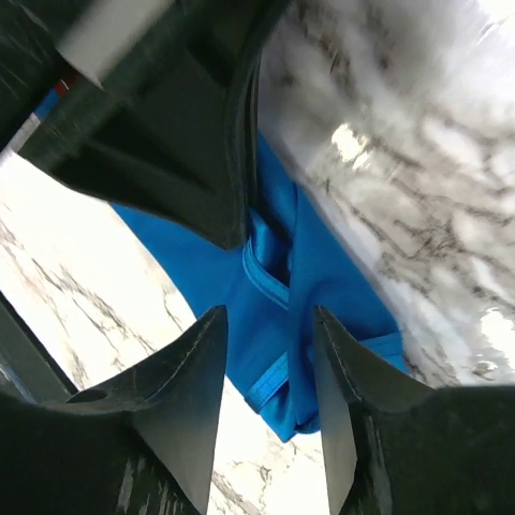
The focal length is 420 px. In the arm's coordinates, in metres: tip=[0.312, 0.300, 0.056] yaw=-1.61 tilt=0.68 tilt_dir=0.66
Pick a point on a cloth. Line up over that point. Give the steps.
Cloth: pixel (291, 268)
Spot straight below the gripper: (290, 296)
Gap right in the picture ≈ -0.001 m
Gap up in the picture ≈ 0.009 m
Picture right, in the arm's axes = (cos(yaw), sin(yaw)) = (cos(-1.61), sin(-1.61)) = (-0.039, -0.999)
Picture up, in the arm's axes = (-sin(yaw), cos(yaw)) = (0.999, -0.039)
Move = gap right × picture right + gap up × picture up = -0.001 × (-0.039, -0.999) + 0.009 × (0.999, -0.039) = (0.009, 0.001) m
Target = tip + move = (0.312, 0.300) + (0.009, 0.001) = (0.321, 0.301) m
Length of the move = √(0.009² + 0.001²) = 0.009 m
Lined up before the move (within 0.02 m)? 0.009 < 0.02, so yes
